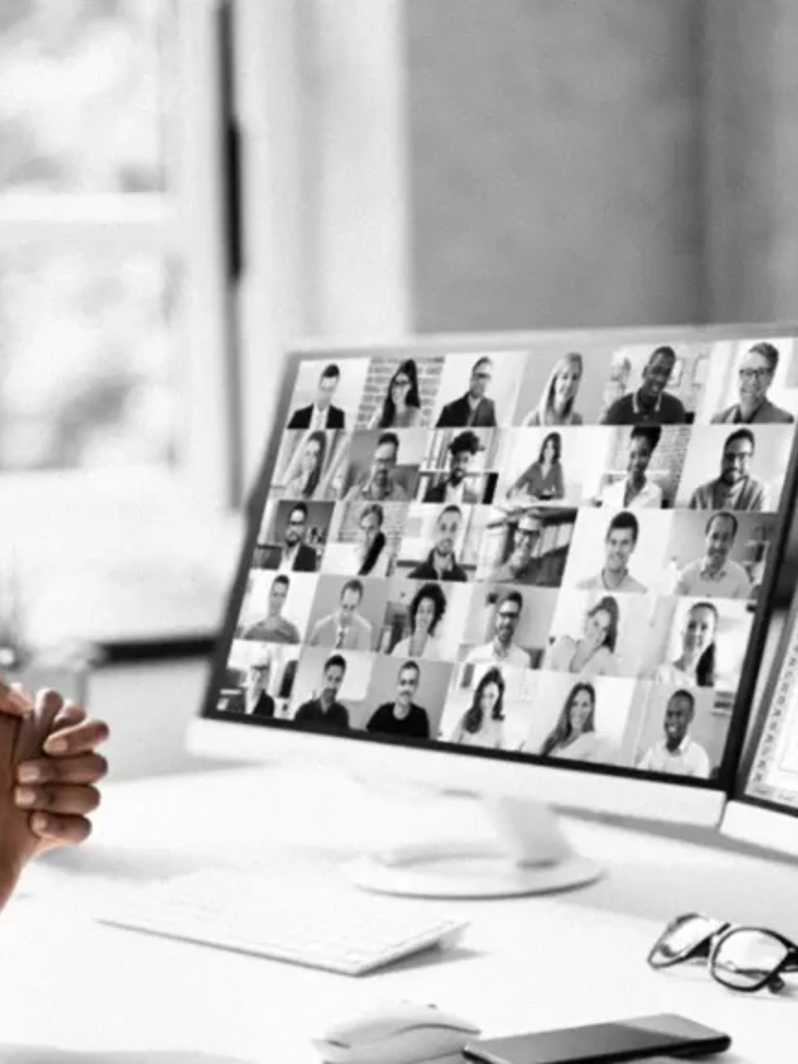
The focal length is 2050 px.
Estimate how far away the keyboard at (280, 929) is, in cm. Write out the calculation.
Edge pixels: (96, 913), (465, 924)
Physical span: about 26.5 cm
Apparent span = sqrt((465 - 96)^2 + (924 - 913)^2) = 369 px
Depth = focal length * physical span / apparent span = 2050 * 26.5 / 369 = 147.2 cm
